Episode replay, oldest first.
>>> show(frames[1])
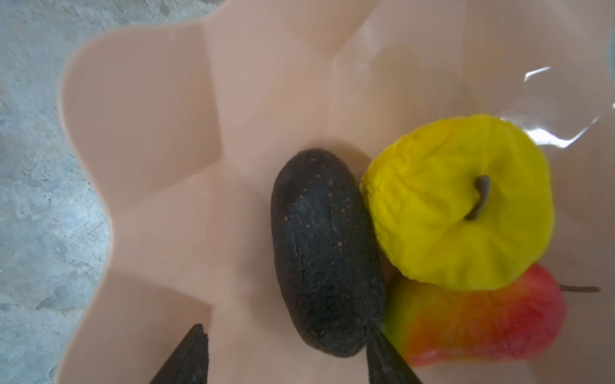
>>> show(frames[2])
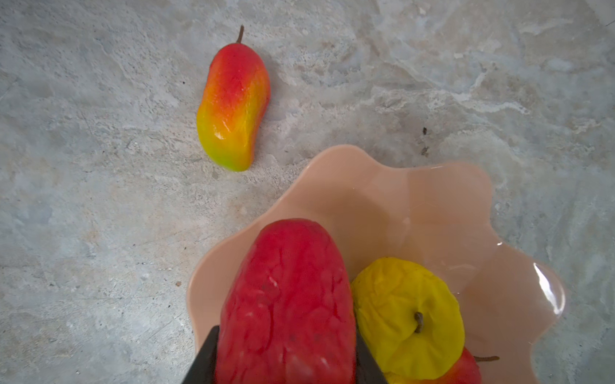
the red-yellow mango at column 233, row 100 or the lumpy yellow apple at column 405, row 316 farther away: The red-yellow mango
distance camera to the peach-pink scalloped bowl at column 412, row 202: 192 millimeters
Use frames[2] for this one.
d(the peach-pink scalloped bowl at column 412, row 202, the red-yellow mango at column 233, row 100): 149 millimeters
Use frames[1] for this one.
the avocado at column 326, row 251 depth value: 102 millimeters
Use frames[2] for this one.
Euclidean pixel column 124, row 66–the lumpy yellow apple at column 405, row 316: 252 millimeters
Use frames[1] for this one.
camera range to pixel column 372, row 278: 106 millimeters
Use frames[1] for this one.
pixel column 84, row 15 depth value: 129 millimeters
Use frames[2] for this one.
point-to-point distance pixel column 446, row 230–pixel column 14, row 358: 315 millimeters
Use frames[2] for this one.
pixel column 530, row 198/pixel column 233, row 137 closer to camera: Pixel column 233, row 137
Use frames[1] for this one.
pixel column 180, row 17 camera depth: 131 millimeters
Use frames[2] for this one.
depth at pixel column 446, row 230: 196 millimeters
